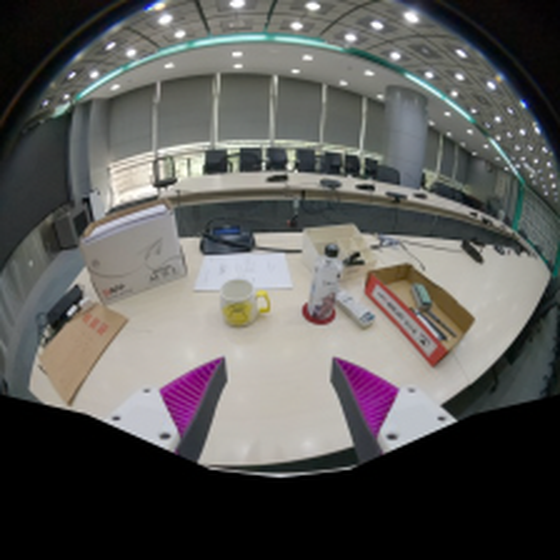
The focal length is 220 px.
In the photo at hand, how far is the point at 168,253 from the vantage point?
1.934 feet

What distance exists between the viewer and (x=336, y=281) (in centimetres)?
48.5

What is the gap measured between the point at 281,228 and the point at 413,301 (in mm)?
1484

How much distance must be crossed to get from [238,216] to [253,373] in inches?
74.93

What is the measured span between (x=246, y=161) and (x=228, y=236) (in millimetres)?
4029

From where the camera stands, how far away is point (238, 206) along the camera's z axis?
2057 mm

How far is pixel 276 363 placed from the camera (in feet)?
1.443

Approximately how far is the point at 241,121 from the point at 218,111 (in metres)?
0.611

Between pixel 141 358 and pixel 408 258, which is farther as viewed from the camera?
pixel 408 258

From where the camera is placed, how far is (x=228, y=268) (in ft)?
2.354

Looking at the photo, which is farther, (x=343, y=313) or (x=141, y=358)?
(x=343, y=313)

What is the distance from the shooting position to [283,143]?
183.13 inches

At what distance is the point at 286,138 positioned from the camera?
4.597m

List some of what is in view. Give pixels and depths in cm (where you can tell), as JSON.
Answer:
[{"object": "clear bottle", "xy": [323, 283]}, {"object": "yellow mug", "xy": [241, 303], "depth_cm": 47.6}, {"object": "white box", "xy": [133, 253], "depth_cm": 51.4}, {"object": "red tray", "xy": [416, 308]}, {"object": "pale table", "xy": [276, 376], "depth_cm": 41.5}]

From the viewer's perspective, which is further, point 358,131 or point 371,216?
point 358,131

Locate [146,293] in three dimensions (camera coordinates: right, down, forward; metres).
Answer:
(-0.422, 0.047, 0.588)

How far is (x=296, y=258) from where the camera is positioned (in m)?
0.790

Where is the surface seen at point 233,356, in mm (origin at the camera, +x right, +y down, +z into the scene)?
(-104, 169, 448)
